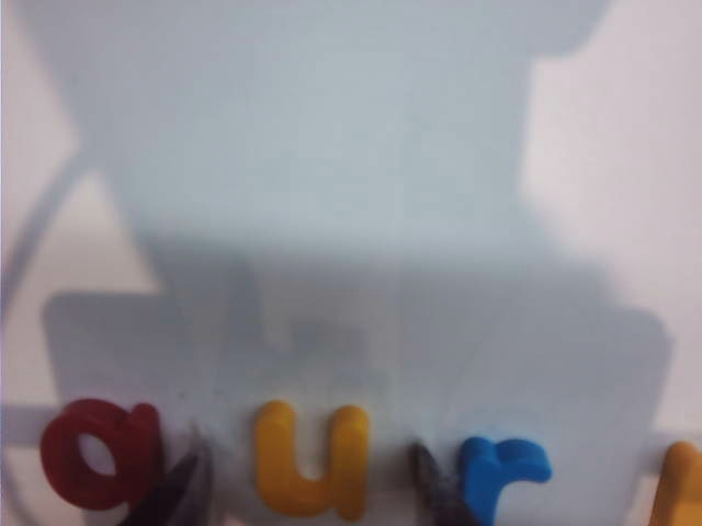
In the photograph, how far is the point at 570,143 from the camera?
3.20 inches

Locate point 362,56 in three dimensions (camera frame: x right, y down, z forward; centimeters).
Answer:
(0.1, -3.2, 7.9)

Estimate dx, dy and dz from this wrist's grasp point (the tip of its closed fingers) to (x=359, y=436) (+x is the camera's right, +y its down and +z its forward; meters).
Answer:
(0.009, -0.003, 0.002)

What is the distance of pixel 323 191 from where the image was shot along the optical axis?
0.086 m

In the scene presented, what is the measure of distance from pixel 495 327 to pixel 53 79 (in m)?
0.087

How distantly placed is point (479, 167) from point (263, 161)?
36 mm

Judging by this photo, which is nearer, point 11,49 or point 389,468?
point 11,49

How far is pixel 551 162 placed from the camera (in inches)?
3.25

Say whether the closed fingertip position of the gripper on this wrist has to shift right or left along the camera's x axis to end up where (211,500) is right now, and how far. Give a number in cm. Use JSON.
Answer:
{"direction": "left", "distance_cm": 2.3}

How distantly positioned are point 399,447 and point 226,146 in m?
0.067

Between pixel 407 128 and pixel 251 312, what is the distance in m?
0.044

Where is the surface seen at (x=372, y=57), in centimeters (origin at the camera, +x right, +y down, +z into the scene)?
(0.2, -3.2, 7.9)

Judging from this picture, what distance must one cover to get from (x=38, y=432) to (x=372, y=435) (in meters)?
0.070

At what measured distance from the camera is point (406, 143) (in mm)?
83

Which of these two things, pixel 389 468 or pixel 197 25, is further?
pixel 389 468

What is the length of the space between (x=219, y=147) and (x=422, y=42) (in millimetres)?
37

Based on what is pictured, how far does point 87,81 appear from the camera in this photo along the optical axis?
0.083m

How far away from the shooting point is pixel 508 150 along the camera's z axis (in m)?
0.082

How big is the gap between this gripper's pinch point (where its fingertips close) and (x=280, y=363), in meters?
0.018

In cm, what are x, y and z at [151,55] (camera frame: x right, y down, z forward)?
(-3.3, -3.3, 8.1)

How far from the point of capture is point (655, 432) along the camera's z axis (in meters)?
0.097

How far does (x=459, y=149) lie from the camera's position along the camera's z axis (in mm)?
83

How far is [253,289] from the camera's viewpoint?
0.304ft
